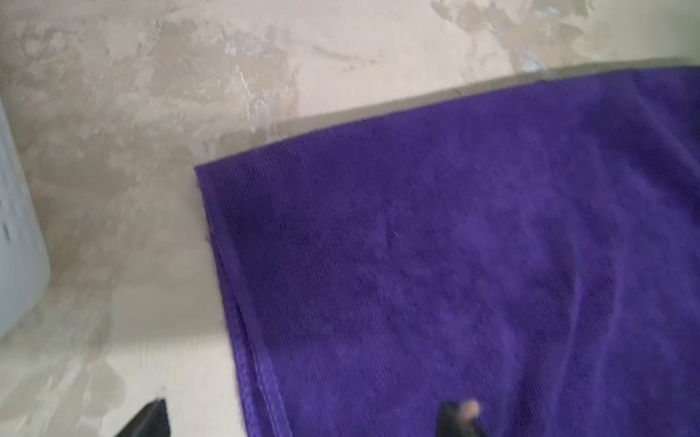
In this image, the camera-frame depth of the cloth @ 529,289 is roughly 19.2 cm.
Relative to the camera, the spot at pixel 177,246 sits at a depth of 15.4 cm.
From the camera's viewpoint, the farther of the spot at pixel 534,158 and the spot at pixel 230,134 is the spot at pixel 534,158.
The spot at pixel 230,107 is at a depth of 16.5 cm.
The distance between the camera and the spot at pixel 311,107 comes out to 17.6 cm.
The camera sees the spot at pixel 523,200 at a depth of 19.7 cm.
